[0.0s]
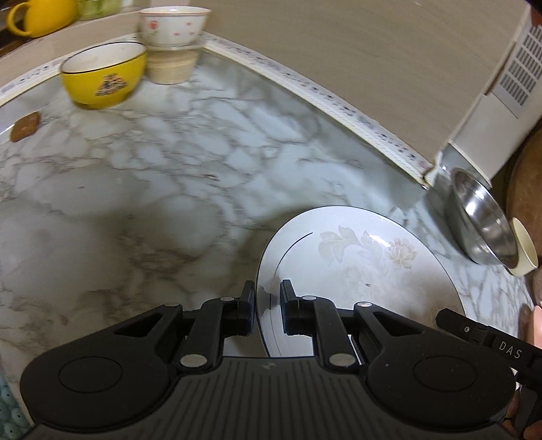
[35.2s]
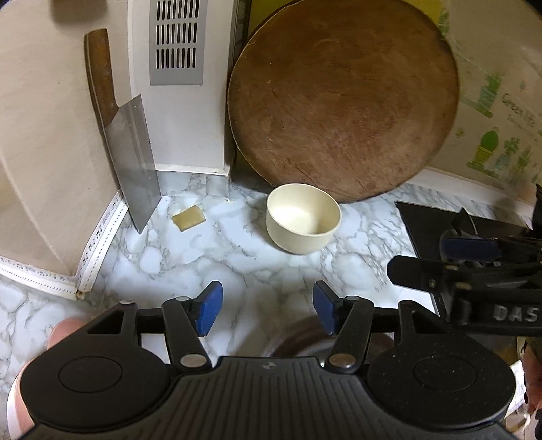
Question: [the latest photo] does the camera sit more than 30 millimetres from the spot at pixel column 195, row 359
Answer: Yes

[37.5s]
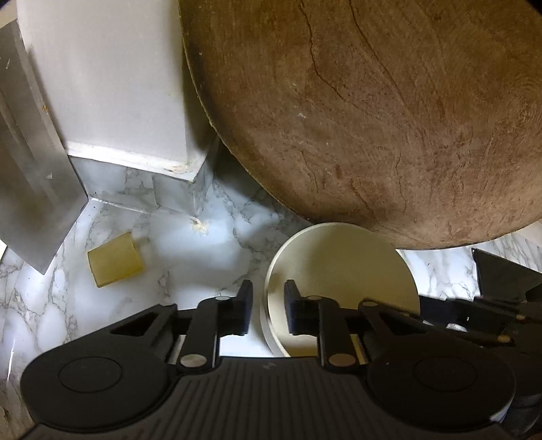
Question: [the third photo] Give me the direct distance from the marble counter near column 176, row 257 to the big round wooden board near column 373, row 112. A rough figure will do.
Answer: About 180 millimetres, straight-line.

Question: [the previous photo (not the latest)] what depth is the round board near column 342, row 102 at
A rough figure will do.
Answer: Somewhere near 320 millimetres.

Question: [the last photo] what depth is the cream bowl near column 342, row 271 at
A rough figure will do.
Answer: About 189 millimetres from the camera.

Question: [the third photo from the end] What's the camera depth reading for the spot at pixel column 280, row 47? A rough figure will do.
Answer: Around 289 millimetres.

